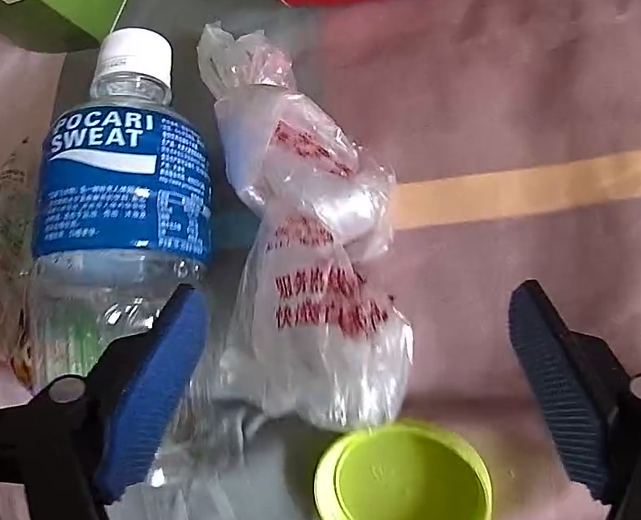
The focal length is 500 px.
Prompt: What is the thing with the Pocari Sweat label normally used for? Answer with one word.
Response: Drinking

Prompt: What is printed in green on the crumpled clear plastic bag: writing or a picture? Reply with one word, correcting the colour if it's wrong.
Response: Red

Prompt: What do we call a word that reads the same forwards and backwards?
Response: A palindrome

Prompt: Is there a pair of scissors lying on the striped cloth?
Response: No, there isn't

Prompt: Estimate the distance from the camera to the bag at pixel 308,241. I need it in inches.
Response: Approx. 5.6 inches

